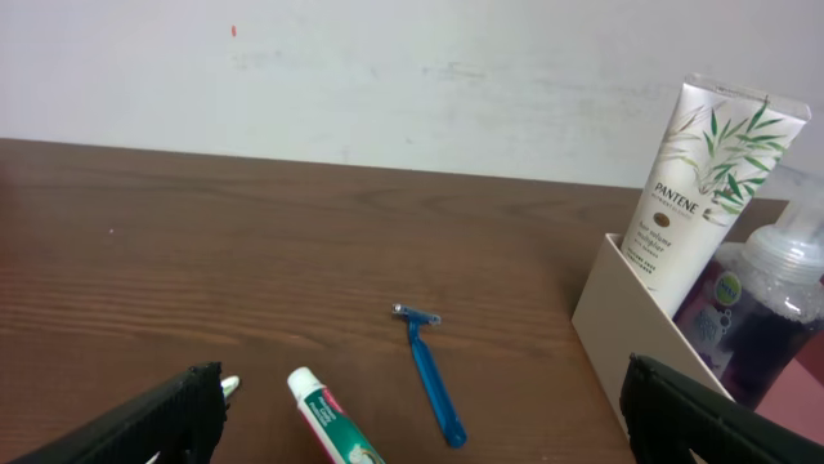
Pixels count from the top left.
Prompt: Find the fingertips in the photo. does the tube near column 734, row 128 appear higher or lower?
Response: In the photo, the tube near column 734, row 128 appears higher than the fingertips.

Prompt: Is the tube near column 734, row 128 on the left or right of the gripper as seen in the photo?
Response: Relative to the end effector, the tube near column 734, row 128 falls on the right.

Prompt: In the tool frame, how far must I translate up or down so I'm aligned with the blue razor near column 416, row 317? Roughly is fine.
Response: The up/down move of the end effector in its own frame that lines it up with the blue razor near column 416, row 317 is 15 cm down.

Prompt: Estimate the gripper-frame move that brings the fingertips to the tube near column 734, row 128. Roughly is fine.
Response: In the end effector's frame, the offset from the fingertips to the tube near column 734, row 128 is 18 cm right, 2 cm up and 17 cm forward.

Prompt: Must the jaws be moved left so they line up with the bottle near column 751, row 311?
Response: No.

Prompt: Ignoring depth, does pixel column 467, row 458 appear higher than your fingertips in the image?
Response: No.

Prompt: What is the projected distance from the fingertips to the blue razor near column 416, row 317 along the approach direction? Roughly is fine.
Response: Along the gripper's pointing direction, the blue razor near column 416, row 317 lies ahead of the fingertips by 21 cm.

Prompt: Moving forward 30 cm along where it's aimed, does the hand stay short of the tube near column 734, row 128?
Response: No.

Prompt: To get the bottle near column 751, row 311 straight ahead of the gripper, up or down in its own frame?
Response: To aim directly at the bottle near column 751, row 311, the end effector must shift, in its own frame, down.

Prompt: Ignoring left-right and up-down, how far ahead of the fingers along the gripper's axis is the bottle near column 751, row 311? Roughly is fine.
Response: Along the gripper's pointing direction, the bottle near column 751, row 311 lies ahead of the fingertips by 14 cm.

